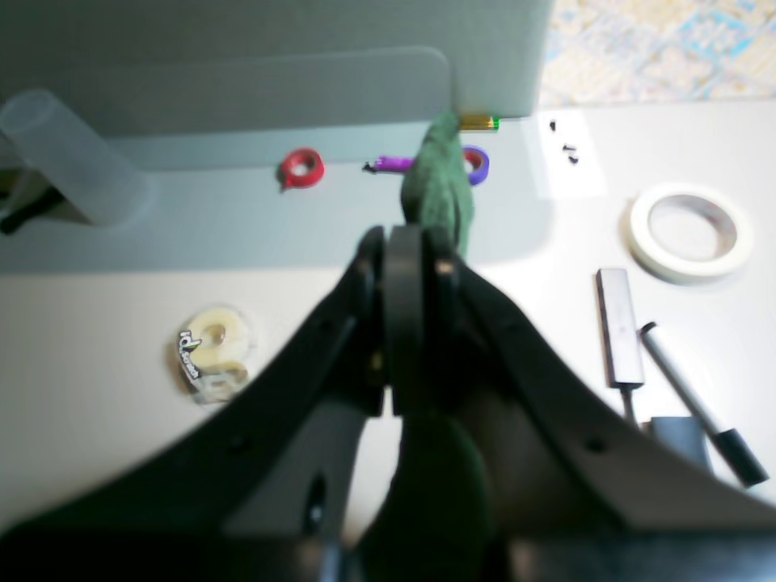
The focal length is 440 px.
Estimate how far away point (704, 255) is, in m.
0.45
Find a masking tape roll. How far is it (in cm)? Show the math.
Position in the image: (694, 196)
Endpoints: (627, 233), (752, 233)
Span in pixels = 752 - 627 = 125 px
Actual span ≈ 12.4 cm
Depth = focal length * actual span / span in pixels = 440 * 12.4 / 125 = 43.6 cm
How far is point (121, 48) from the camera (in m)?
0.48
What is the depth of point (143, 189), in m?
0.55
